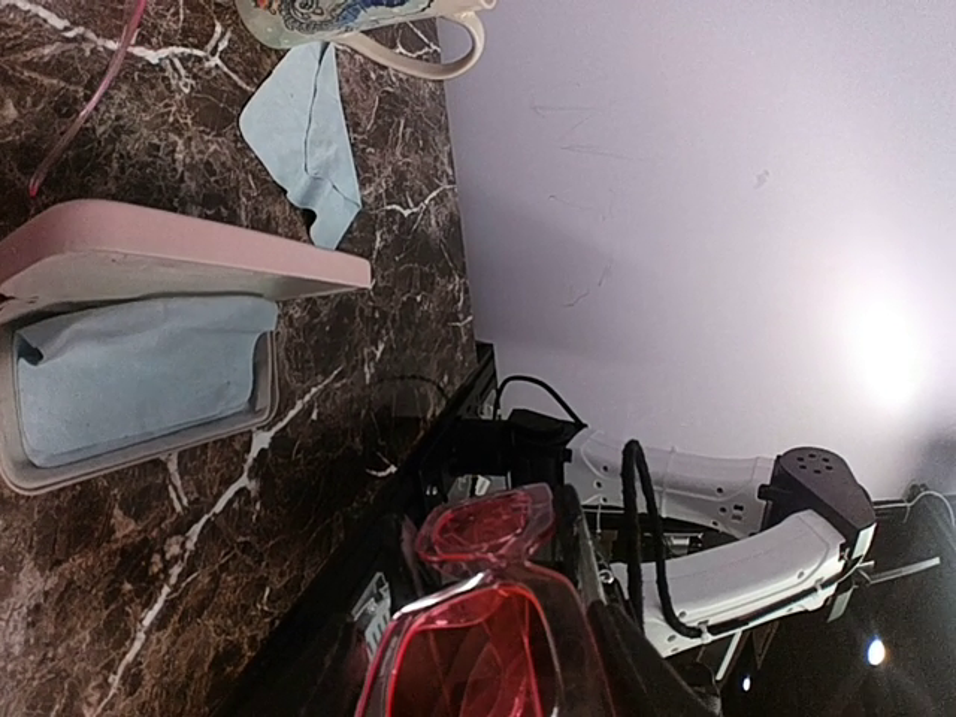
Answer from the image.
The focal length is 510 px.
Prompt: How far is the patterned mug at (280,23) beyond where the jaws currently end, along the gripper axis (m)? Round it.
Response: 0.23 m

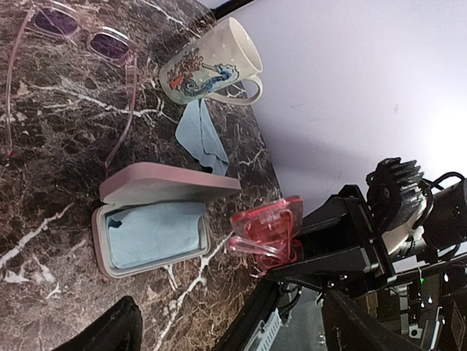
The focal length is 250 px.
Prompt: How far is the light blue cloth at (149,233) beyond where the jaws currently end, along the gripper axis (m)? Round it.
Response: 0.15 m

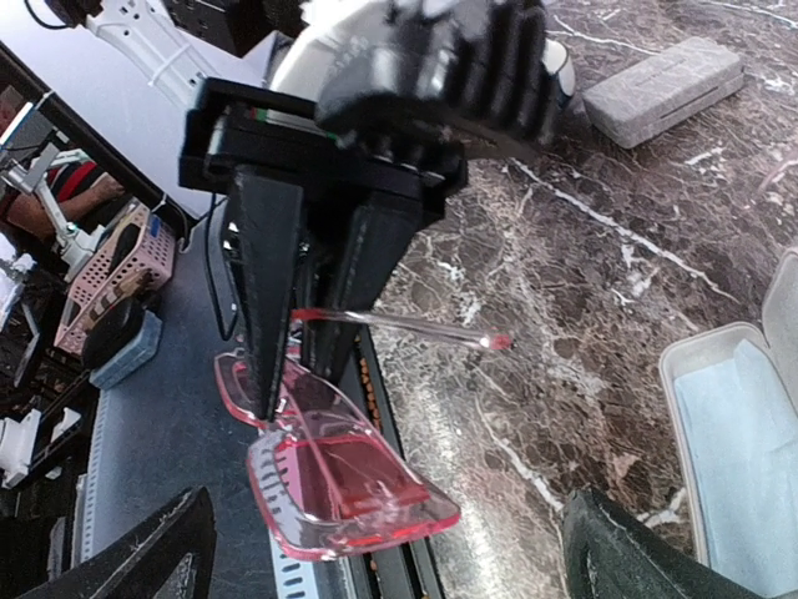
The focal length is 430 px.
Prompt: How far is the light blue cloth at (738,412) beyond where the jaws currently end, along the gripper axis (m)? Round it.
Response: 0.07 m

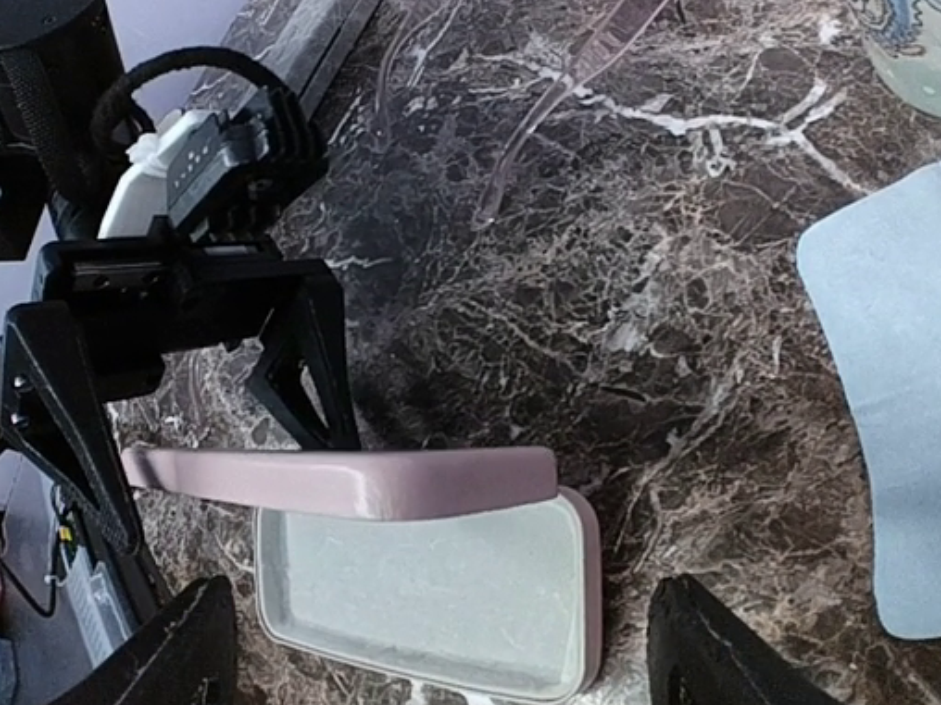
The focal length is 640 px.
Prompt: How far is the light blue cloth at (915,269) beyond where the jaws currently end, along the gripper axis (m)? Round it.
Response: 0.07 m

